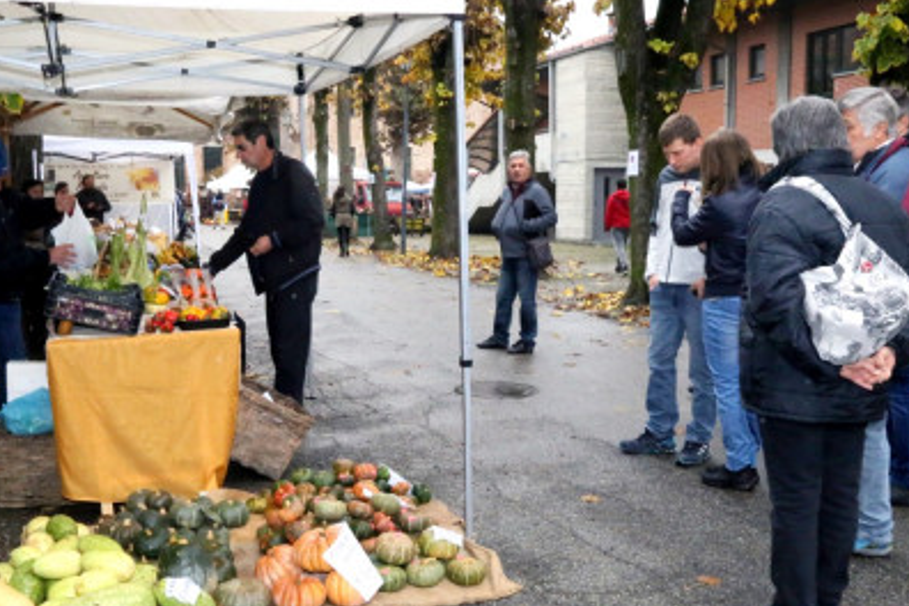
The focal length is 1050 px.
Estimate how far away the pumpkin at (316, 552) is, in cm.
444.9
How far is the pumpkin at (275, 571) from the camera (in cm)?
437.5
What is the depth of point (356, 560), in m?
4.352
